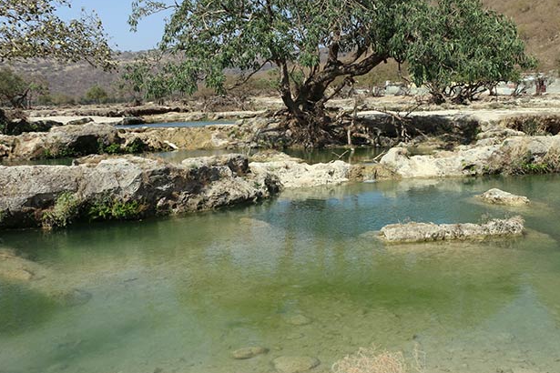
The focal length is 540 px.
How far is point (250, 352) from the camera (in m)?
5.61
